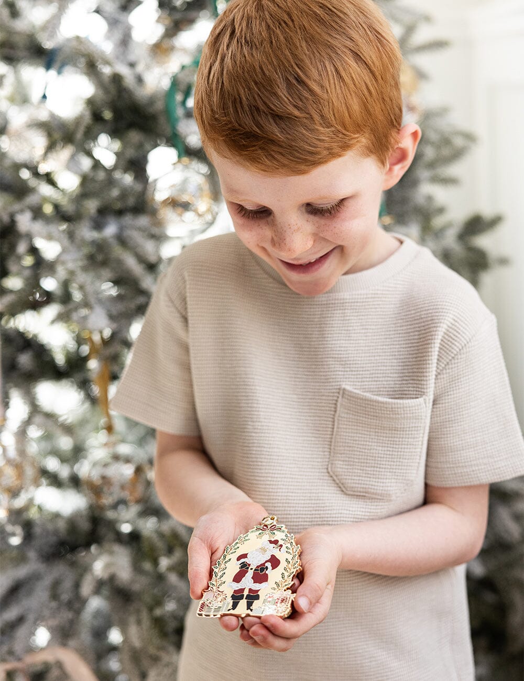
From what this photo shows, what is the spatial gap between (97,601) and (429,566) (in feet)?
3.74

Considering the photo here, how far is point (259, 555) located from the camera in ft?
2.21

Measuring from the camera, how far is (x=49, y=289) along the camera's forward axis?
4.79 feet

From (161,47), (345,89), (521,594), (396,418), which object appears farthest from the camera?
(521,594)

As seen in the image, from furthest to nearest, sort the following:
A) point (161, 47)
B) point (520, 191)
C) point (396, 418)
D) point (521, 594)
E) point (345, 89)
point (520, 191) > point (521, 594) > point (161, 47) > point (396, 418) > point (345, 89)

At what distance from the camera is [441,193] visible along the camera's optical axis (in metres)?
2.36

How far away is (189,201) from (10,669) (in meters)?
1.03

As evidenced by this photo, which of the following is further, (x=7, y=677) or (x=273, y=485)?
(x=7, y=677)

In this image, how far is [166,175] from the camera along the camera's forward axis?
1339mm

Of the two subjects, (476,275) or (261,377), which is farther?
(476,275)

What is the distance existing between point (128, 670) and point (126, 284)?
2.60 ft

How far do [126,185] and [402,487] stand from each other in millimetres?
875

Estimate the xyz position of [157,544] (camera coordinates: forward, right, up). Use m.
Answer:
(1.50, -0.22, -0.43)

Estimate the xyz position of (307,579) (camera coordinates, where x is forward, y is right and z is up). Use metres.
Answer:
(0.64, 0.04, -0.21)

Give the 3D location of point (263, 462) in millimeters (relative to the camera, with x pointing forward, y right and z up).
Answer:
(836, 2, -142)

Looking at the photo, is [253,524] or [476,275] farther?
[476,275]

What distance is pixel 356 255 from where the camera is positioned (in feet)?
2.52

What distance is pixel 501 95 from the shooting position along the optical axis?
6.85ft

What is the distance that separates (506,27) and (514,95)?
0.18 m

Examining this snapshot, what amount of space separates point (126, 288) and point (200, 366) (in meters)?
0.61

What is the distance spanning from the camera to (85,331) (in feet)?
4.68

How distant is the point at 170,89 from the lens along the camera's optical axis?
4.27 ft

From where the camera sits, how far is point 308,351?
0.85 meters
